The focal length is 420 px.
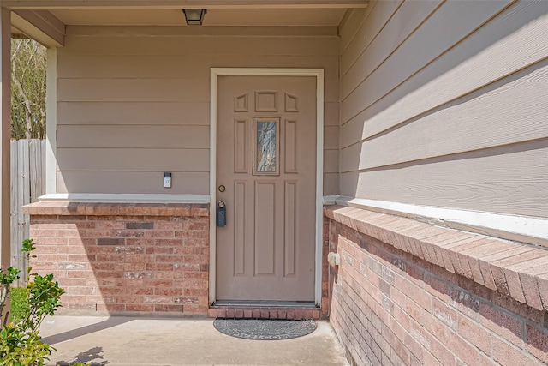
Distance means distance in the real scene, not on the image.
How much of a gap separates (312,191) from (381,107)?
147cm

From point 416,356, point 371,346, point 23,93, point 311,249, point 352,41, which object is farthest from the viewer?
point 23,93

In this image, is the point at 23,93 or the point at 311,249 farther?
the point at 23,93

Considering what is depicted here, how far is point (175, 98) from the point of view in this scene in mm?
3633

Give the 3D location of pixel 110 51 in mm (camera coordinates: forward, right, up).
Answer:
(3639, -1425, 1138)

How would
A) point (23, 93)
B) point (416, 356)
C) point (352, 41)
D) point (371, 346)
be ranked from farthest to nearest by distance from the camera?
point (23, 93) > point (352, 41) > point (371, 346) > point (416, 356)

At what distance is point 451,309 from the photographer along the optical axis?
139cm

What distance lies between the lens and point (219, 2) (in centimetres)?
272

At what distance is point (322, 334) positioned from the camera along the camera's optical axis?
3.27 m

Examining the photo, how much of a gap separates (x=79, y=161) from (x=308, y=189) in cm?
202

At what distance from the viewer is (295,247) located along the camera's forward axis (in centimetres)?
371

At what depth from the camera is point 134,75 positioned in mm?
3641

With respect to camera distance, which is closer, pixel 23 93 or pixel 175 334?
pixel 175 334

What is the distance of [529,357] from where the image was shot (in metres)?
0.98

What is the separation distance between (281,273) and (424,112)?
91.4 inches

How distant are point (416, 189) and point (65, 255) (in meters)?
3.06

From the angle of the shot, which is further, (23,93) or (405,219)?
(23,93)

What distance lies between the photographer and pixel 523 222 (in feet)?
3.51

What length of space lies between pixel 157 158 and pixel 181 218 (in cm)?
57

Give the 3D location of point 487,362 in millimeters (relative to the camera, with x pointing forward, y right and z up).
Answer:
(1159, 591, -495)

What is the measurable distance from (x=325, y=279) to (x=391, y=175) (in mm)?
1736

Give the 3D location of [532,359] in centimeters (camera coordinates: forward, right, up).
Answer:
(97, 60, -41)

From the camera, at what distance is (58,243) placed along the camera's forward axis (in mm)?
3592
